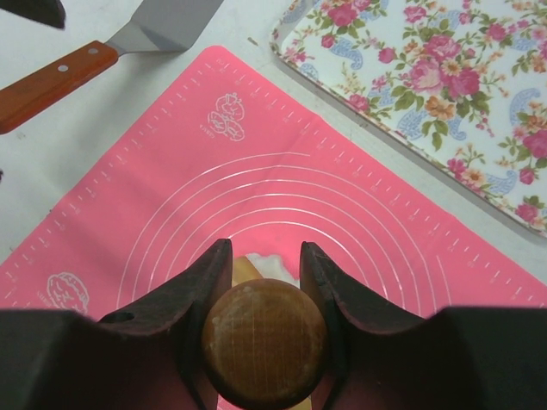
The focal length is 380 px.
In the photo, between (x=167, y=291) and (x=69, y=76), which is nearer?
(x=167, y=291)

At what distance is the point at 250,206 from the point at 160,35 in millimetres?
188

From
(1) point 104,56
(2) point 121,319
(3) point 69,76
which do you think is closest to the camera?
(2) point 121,319

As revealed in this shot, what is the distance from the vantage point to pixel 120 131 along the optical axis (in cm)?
33.5

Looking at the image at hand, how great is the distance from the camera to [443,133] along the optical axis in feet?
1.020

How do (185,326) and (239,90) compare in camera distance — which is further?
(239,90)

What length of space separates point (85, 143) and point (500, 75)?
1.208 ft

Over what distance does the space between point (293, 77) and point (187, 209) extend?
149mm

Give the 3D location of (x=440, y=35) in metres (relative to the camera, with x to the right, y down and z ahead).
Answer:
(0.148, -0.150, 0.328)

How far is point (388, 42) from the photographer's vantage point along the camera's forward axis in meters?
0.331

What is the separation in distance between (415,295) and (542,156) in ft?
0.507

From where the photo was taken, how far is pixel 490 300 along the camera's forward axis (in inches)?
11.16

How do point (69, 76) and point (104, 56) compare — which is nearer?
point (69, 76)

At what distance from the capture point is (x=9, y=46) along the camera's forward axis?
1.189 feet

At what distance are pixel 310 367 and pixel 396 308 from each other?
0.90 inches

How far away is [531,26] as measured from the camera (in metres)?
0.325

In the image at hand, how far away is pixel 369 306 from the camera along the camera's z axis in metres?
0.082

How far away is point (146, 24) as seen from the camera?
0.356 meters

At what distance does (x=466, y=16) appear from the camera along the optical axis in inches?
13.02

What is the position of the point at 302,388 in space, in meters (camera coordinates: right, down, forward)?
(0.006, 0.037, 0.074)

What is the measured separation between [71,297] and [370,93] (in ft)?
1.000

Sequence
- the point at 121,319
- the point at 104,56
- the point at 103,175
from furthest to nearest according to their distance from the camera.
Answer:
1. the point at 103,175
2. the point at 104,56
3. the point at 121,319

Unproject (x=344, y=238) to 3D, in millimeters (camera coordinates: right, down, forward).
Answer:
(57, 27, 301)
